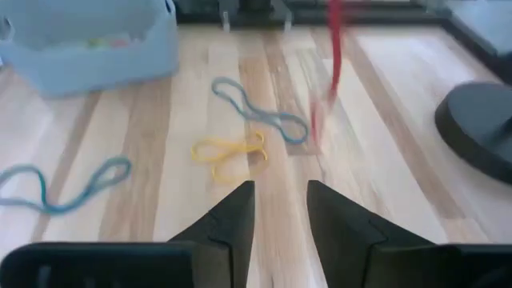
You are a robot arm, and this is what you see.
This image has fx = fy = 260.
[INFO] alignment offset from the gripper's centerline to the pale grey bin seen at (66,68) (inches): 9.0 left, then 1.4 up
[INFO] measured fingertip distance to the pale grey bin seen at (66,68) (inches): 12.2
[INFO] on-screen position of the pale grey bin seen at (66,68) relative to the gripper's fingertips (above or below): above
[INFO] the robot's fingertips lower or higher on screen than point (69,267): higher
